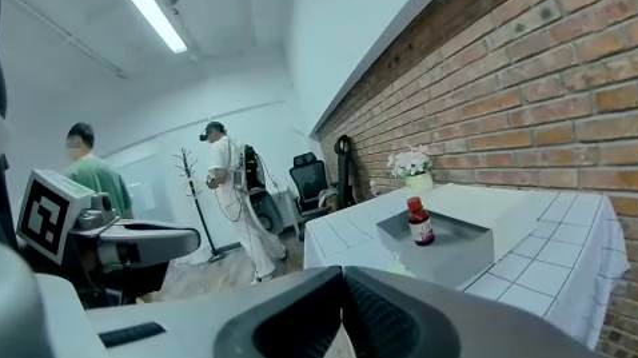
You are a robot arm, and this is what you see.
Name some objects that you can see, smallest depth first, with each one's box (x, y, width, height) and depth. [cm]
gray tray: [376, 212, 118, 78]; 26.2 cm
red bottle: [407, 196, 27, 50]; 40.0 cm
white flower pot: [404, 172, 30, 22]; 80.9 cm
coat rack: [175, 148, 51, 115]; 287.7 cm
black office chair: [290, 152, 38, 70]; 297.4 cm

